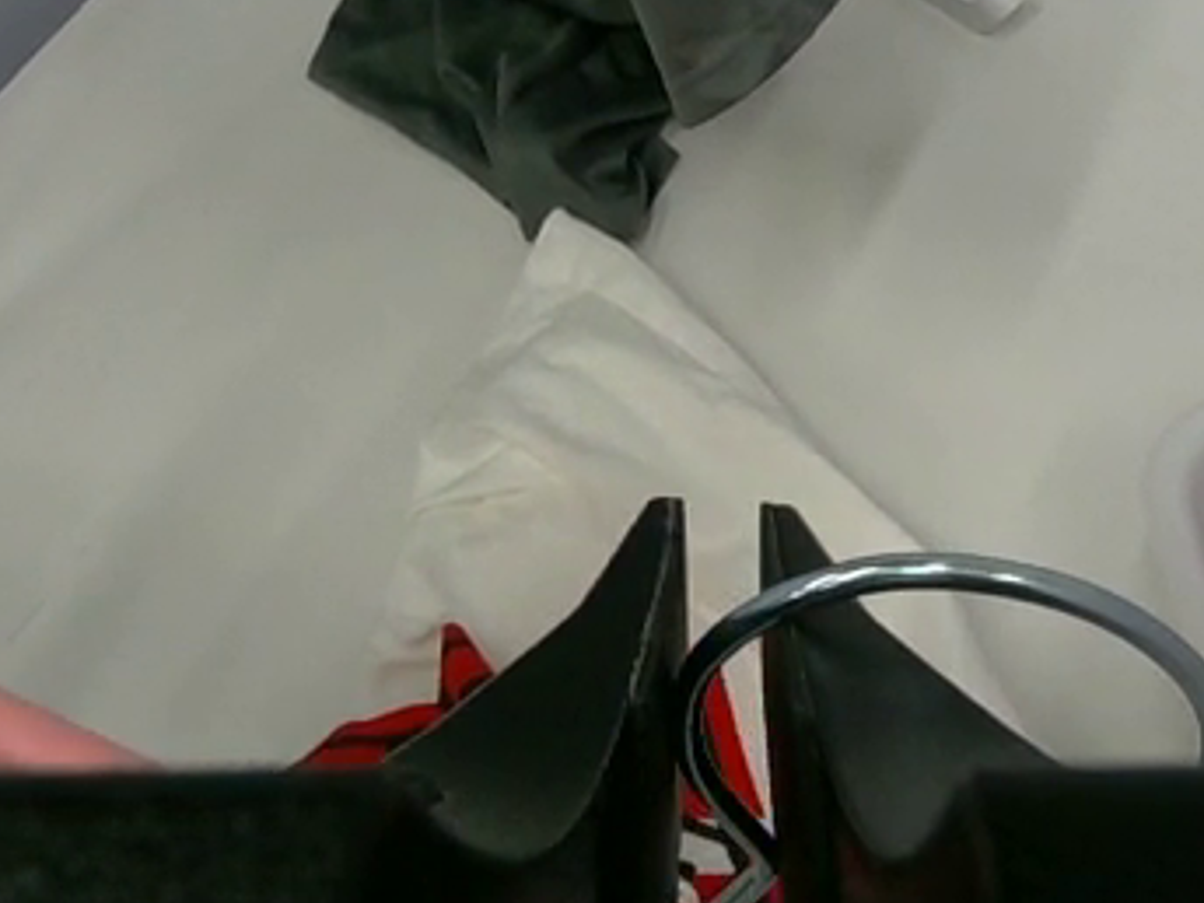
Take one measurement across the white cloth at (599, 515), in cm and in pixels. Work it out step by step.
Actual size ≈ 19.0 cm
Edges: (418, 697), (747, 368)
Size in the image = √((747 - 418)² + (697 - 368)²) = 465 px
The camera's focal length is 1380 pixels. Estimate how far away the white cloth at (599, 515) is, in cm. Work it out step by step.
Depth = focal length × actual size / size in the image = 1380 × 19.0 / 465 = 56.4 cm
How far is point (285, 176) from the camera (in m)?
0.724
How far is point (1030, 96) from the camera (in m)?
0.647
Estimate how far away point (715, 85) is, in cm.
45.1
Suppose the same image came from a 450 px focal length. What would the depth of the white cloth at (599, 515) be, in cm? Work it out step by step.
Depth = focal length × actual size / size in the image = 450 × 19.0 / 465 = 18.4 cm
